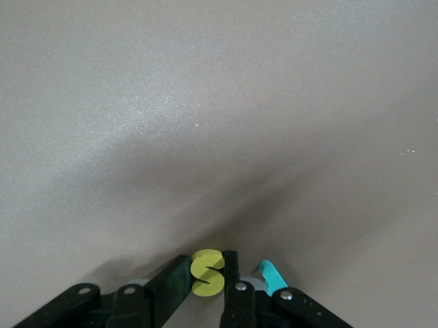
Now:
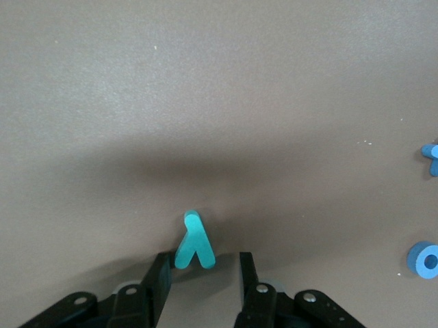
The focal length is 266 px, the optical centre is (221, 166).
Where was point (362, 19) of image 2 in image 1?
[376, 41]
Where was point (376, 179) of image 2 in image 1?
[428, 183]
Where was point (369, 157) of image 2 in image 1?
[415, 165]
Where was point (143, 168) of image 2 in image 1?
[212, 235]
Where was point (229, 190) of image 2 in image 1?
[294, 233]
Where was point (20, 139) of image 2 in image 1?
[101, 241]
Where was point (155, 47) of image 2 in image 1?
[197, 124]
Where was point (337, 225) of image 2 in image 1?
[401, 237]
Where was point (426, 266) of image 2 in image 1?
out of view
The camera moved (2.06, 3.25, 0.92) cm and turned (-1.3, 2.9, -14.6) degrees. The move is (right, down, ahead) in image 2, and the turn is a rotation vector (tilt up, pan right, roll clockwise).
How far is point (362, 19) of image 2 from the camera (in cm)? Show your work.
Same point in image 1: (376, 41)
Lens distortion: small
With the camera's turn undone = (376, 41) rotated by (1.3, -2.9, 14.6) degrees = (386, 78)
Disparity in y = 78 − 19 = 59 px
Pixels from centre = 78 − 166 = -88 px
Depth = (focal length × move down − pixels from centre × move ahead) / disparity = (266 × 3.25 − (-88) × 0.92) / 59 = (864.5 − (-80.96)) / 59 = 945.46 / 59 = 16.0 cm
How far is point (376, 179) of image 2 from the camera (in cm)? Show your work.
Same point in image 1: (428, 183)
Lens distortion: small
With the camera's turn undone = (428, 183) rotated by (1.3, -2.9, 14.6) degrees = (397, 224)
Disparity in y = 224 − 179 = 45 px
Pixels from centre = 224 − 166 = 58 px
Depth = (focal length × move down − pixels from centre × move ahead) / disparity = (266 × 3.25 − 58 × 0.92) / 45 = (864.5 − 53.36) / 45 = 811.14 / 45 = 18.0 cm
